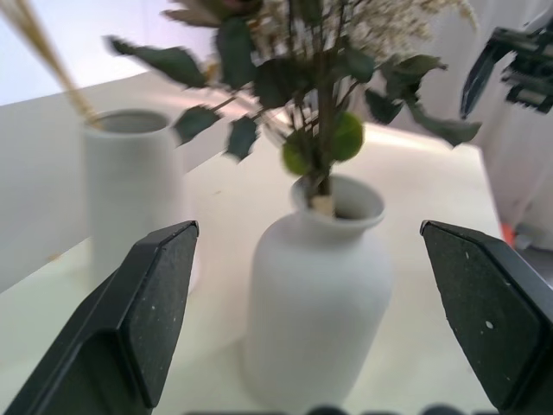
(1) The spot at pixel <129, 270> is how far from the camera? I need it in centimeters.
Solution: Depth: 6.9 centimeters.
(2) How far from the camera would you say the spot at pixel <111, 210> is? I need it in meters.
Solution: About 0.211 meters from the camera.
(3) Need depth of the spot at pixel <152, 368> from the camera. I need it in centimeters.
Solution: Approximately 6.7 centimeters.
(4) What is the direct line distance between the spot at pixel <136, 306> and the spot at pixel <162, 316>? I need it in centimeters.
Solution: About 1.2 centimeters apart.
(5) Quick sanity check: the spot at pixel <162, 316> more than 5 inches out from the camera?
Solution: No.
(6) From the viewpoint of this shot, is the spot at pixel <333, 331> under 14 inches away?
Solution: Yes.
